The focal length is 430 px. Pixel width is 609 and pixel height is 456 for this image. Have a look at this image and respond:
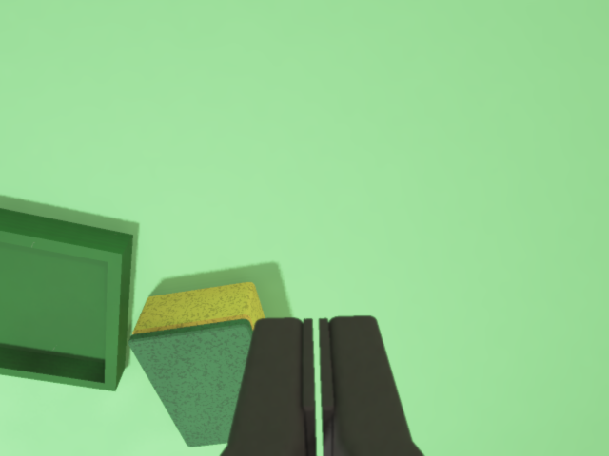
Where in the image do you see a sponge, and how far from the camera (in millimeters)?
[198, 355], 235 millimeters

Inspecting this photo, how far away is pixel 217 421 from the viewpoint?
0.876 ft

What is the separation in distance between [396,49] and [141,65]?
11.0 cm

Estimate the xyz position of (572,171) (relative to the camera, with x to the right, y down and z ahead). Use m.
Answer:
(0.135, -0.029, 0.219)

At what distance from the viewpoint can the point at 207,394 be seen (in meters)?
0.253

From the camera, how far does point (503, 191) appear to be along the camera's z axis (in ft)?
0.736

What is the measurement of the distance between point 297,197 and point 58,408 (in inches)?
9.74

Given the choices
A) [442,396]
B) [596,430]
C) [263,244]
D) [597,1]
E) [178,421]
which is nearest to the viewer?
[597,1]

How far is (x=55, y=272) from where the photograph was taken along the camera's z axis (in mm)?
245

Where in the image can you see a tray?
[63, 300]

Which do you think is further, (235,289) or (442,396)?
(442,396)

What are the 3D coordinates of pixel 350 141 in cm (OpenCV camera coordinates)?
(2.2, -4.2, 20.8)

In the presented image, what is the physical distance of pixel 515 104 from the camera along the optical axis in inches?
7.87

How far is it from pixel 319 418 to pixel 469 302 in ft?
0.482

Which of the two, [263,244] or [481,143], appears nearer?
[481,143]

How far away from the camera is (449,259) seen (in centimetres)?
24.8

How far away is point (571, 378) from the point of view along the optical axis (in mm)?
307

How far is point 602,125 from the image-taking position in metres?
0.206

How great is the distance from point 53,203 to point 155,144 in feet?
0.219
